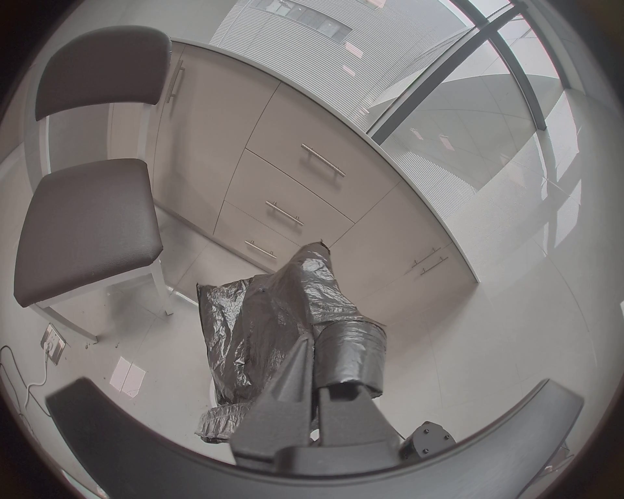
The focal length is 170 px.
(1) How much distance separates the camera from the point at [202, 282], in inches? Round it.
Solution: 27 inches
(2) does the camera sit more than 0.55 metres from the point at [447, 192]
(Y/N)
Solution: Y
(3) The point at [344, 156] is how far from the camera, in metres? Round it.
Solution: 0.44 metres
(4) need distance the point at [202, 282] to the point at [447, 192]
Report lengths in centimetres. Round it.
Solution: 155 centimetres
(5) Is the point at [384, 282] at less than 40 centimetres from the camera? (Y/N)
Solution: N
